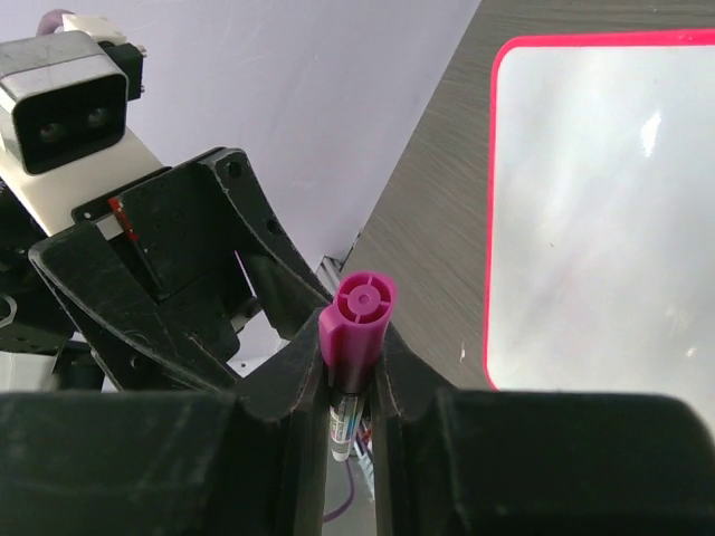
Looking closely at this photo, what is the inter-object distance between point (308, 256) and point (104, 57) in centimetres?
65.7

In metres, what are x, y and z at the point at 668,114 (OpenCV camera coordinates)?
(0.136, -0.067, 0.190)

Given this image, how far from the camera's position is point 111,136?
18.2 cm

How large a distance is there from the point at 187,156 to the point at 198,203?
504mm

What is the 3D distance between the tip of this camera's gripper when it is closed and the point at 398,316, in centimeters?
45.4

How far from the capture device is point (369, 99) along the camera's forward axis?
2.274ft

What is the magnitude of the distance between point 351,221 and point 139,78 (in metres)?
0.622

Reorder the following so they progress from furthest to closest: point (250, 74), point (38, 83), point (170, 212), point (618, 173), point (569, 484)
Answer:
1. point (250, 74)
2. point (618, 173)
3. point (170, 212)
4. point (38, 83)
5. point (569, 484)

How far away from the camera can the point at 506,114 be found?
288mm

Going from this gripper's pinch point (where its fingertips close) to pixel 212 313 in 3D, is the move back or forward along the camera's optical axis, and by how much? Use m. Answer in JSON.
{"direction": "forward", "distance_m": 0.060}

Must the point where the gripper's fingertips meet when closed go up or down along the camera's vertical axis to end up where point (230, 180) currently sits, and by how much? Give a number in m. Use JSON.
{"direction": "up", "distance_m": 0.058}

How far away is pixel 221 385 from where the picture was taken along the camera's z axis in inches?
6.68

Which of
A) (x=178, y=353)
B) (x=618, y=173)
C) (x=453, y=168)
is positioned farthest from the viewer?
(x=453, y=168)

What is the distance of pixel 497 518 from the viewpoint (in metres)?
0.029

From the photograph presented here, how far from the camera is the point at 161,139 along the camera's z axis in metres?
0.627

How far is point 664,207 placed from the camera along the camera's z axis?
205mm

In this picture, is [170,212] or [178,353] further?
[170,212]

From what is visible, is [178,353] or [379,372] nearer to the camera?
[379,372]

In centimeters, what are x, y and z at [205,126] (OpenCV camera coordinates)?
(-22.5, -20.6, 63.7)

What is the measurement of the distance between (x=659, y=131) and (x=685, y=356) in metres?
0.112

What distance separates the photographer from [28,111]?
5.61 inches

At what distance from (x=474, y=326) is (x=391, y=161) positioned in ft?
1.254

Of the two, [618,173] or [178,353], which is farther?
[618,173]

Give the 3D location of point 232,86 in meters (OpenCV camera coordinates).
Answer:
(-0.180, -0.258, 0.621)

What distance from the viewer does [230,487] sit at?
1.50 inches

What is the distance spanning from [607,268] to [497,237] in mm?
99

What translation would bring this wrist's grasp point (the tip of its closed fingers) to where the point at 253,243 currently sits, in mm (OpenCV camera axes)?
(-47, -29, 57)
